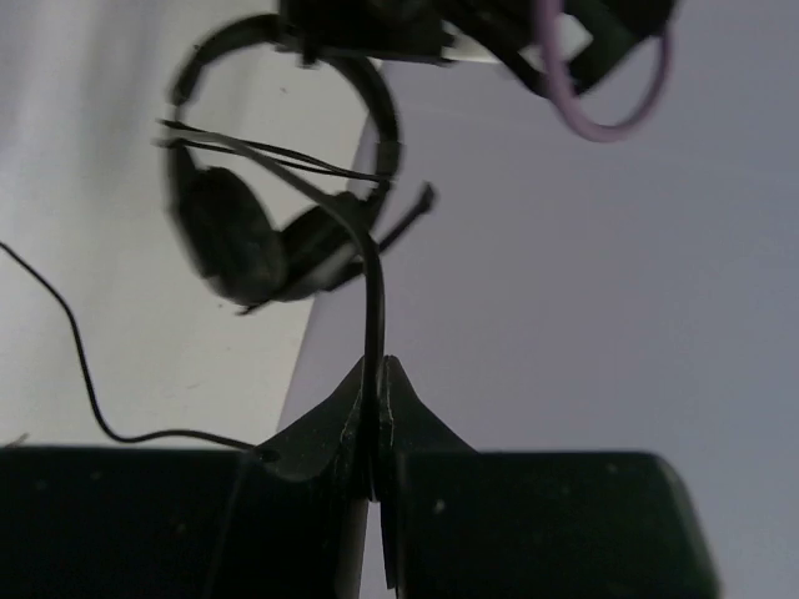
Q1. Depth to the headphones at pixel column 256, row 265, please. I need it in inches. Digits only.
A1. 12.5

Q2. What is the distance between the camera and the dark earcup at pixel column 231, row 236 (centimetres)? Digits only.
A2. 30.6

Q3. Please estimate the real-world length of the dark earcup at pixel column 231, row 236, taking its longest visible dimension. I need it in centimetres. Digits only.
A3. 9.0

